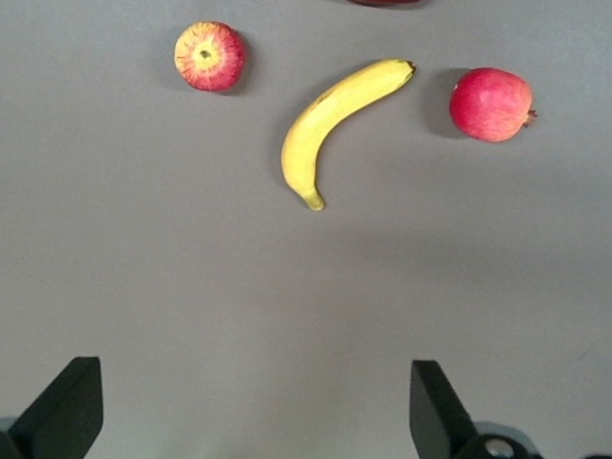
On which side should I place a label so it stays clear of the pinkish-red round fruit at x=490, y=100, right or left?

left

To touch the pinkish-red round fruit at x=490, y=100 and then the banana, should the gripper travel to the left or right?

left

